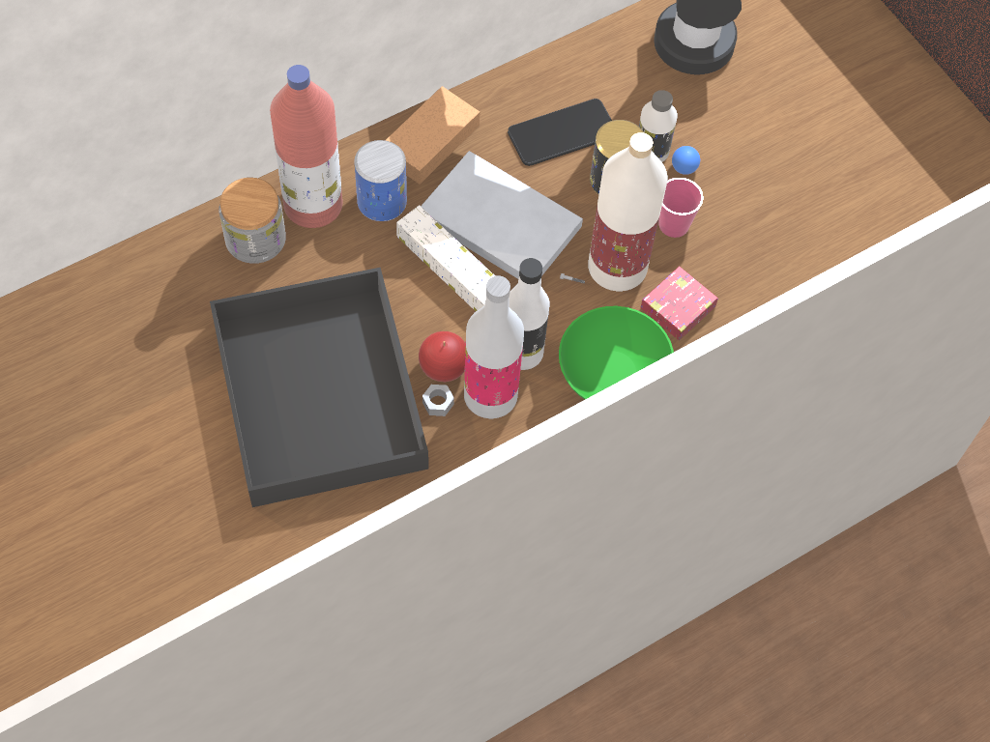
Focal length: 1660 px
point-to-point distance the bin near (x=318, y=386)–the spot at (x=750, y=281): 0.65 m
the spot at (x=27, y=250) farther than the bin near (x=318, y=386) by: 0.53 m
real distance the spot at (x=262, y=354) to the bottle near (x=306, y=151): 0.30 m
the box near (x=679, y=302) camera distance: 2.38 m
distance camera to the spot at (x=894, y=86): 2.61 m
